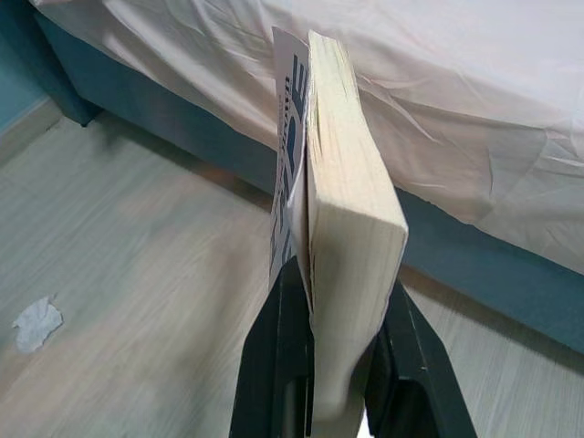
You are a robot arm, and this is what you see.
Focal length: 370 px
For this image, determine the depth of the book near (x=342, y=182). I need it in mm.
That's 70 millimetres.
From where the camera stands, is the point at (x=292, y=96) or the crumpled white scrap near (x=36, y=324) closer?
Should be the point at (x=292, y=96).
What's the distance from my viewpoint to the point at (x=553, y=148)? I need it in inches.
13.7 inches from the camera.
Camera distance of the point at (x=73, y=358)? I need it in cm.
That's 65.5 centimetres.
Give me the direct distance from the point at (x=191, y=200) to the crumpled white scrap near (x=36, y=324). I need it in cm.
They're about 37.3 centimetres apart.
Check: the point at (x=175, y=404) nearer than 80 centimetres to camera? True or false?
True.
